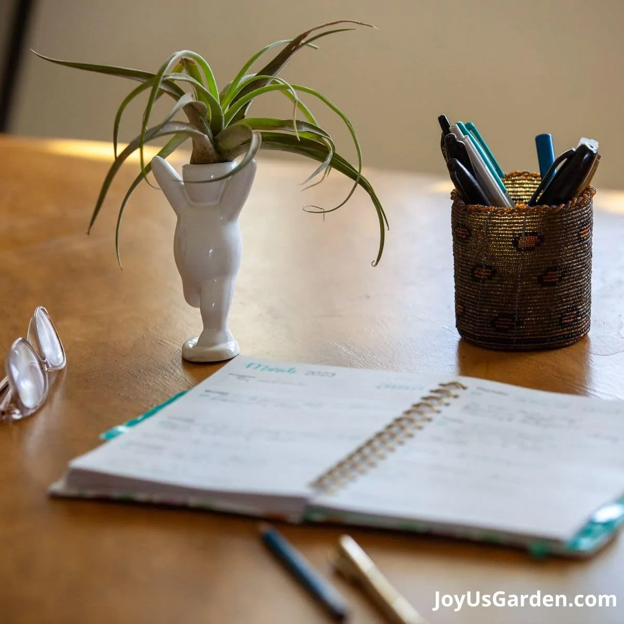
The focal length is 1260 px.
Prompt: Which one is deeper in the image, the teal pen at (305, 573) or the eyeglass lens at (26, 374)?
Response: Looks like the eyeglass lens.

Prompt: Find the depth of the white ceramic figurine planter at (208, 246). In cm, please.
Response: Roughly 79.5 cm from the viewpoint.

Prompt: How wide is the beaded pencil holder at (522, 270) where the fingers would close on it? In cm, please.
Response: The beaded pencil holder at (522, 270): about 9.0 cm.

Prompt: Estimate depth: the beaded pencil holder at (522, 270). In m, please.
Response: Looks like 0.811 m.

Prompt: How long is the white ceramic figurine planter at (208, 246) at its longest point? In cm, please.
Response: 12.4 cm or so.

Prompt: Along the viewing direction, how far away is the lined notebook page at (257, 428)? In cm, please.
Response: 69.3 cm or so.

